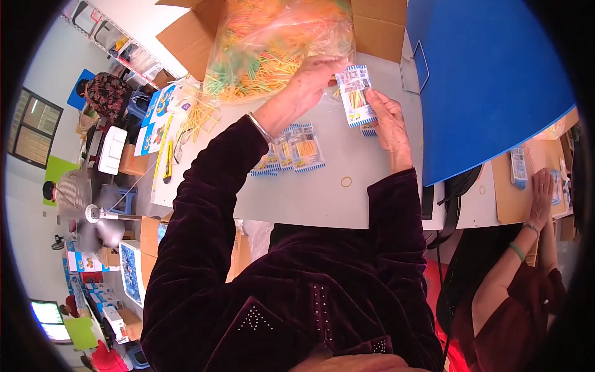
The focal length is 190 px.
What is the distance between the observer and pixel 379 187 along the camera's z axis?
31.4cm

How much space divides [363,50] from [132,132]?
8.938 ft

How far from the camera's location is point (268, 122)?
0.259 meters

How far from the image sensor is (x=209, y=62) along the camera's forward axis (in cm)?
42.9

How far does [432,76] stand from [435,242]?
38.7 cm

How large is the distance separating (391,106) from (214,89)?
44.6cm

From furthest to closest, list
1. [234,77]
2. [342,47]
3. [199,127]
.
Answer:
[199,127]
[234,77]
[342,47]

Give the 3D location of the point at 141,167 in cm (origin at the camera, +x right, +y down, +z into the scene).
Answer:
(-155.0, -17.7, 142.8)

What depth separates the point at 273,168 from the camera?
0.402 meters

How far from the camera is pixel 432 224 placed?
0.308 meters

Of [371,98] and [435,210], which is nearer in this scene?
[371,98]

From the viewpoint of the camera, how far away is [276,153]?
401mm

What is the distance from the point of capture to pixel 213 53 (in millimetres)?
403

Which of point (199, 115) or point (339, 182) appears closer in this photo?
point (339, 182)

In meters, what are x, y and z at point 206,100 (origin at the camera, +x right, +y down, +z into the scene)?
(-0.284, -0.264, 0.507)

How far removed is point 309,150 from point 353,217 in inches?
6.43

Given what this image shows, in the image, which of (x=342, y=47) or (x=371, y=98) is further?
(x=342, y=47)

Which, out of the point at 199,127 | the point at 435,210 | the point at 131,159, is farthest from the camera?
the point at 131,159

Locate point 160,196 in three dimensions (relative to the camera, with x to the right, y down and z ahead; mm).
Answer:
(-448, 38, 507)

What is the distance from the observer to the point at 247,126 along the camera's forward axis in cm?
25.6

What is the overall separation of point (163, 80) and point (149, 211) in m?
1.397

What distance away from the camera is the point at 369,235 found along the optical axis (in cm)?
34.0

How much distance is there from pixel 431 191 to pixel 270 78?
0.483 meters
